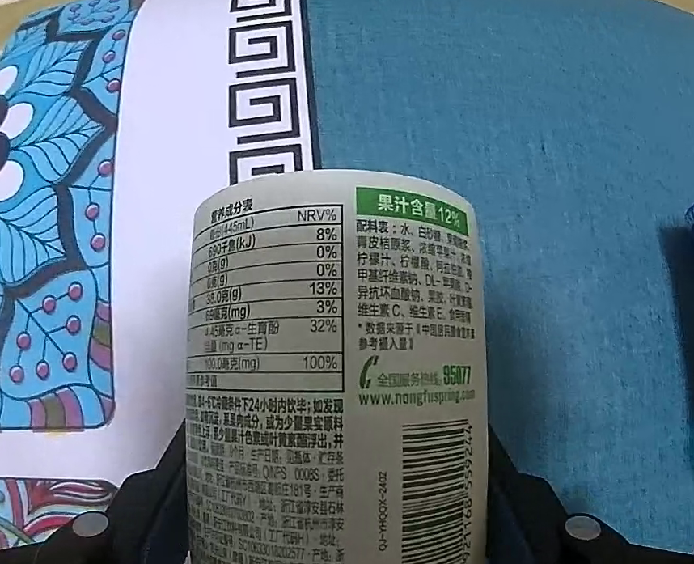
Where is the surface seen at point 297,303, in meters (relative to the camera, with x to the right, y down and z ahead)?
(-0.007, 0.003, 0.074)

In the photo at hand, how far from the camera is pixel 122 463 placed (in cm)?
12.4

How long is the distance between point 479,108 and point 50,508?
184mm

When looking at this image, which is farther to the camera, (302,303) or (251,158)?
(251,158)

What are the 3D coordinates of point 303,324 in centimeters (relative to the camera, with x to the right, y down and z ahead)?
(-0.6, 0.6, 7.4)

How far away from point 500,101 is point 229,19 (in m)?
0.097

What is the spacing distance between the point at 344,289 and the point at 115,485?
99 mm

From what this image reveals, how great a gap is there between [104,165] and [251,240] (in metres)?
0.094

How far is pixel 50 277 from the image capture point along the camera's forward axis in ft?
0.441

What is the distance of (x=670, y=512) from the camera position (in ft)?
0.410

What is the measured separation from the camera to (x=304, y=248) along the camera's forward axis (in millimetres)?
76

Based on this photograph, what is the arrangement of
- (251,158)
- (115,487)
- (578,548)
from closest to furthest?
(578,548), (115,487), (251,158)

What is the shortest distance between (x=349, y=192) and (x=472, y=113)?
0.304 feet

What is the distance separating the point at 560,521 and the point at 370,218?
6.2 cm

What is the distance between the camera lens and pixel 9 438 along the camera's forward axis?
123 mm

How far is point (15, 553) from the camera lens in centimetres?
6.6

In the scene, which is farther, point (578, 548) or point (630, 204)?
point (630, 204)

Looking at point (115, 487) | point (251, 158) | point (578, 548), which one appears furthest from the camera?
point (251, 158)

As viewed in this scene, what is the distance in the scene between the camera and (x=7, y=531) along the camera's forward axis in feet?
0.380

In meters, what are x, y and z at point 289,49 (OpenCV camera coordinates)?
(-0.019, -0.078, 0.153)

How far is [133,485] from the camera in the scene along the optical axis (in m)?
0.083

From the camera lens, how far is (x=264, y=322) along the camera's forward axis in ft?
0.246

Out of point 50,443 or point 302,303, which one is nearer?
point 302,303
